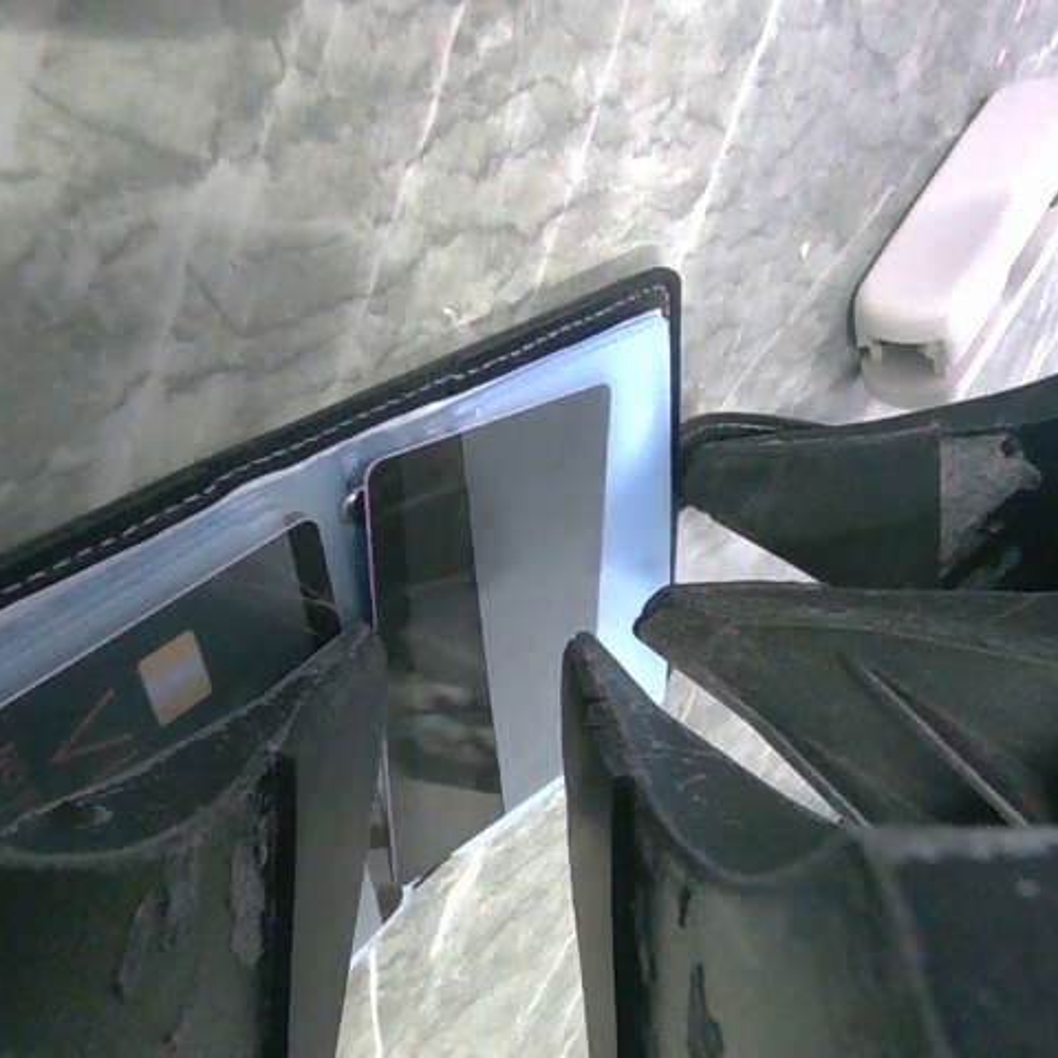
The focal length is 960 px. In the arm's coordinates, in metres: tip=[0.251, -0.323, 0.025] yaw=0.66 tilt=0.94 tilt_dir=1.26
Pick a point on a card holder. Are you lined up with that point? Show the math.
Card holder: pixel (241, 574)
Spot straight below the gripper: (423, 623)
Offset right in the image ≈ -0.032 m
Offset up in the image ≈ 0.020 m
Image right, in the arm's axes = (cos(yaw), sin(yaw)) = (cos(0.66), sin(0.66)) = (0.790, 0.613)
Image up, in the arm's axes = (-sin(yaw), cos(yaw)) = (-0.613, 0.790)
Move = offset right × image right + offset up × image up = -0.032 × (0.790, 0.613) + 0.020 × (-0.613, 0.790) = (-0.038, -0.004) m
Target = tip + move = (0.251, -0.323) + (-0.038, -0.004) = (0.213, -0.327) m
Distance to move = √((-0.038)² + (-0.004)²) = 0.038 m
Lined up (within 0.02 m)? 0.038 ≥ 0.02, so no
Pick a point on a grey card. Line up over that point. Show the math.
Grey card: pixel (492, 574)
Spot straight below the gripper: (423, 623)
Offset right in the image ≈ 0.017 m
Offset up in the image ≈ 0.004 m
Image right, in the arm's axes = (cos(yaw), sin(yaw)) = (cos(0.66), sin(0.66)) = (0.790, 0.613)
Image up, in the arm's axes = (-sin(yaw), cos(yaw)) = (-0.613, 0.790)
Move = offset right × image right + offset up × image up = 0.017 × (0.790, 0.613) + 0.004 × (-0.613, 0.790) = (0.011, 0.014) m
Target = tip + move = (0.251, -0.323) + (0.011, 0.014) = (0.262, -0.309) m
Distance to move = √(0.011² + 0.014²) = 0.018 m
Lined up to begin with (within 0.02 m)? 0.018 < 0.02, so yes
